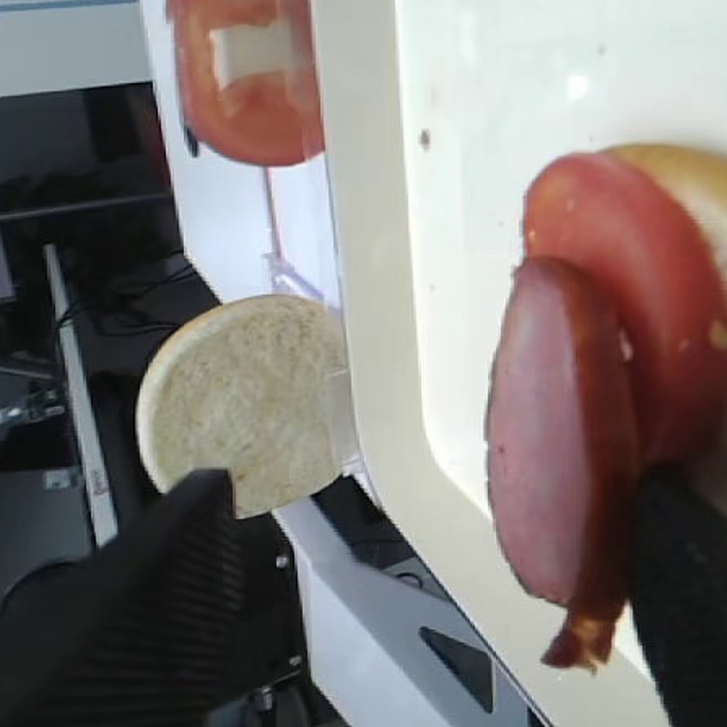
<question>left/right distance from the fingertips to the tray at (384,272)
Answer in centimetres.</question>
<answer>Probably 1.6 cm left.</answer>
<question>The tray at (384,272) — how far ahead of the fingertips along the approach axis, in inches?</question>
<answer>Roughly 6.3 in ahead of the tips.</answer>
